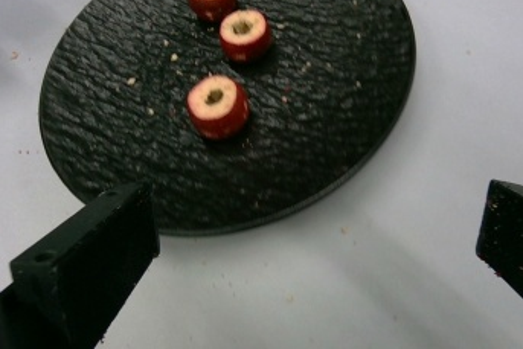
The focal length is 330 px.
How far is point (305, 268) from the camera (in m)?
0.150
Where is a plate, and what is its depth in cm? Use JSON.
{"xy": [330, 98], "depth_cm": 17.1}
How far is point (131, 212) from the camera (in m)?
0.078
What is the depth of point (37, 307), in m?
0.056
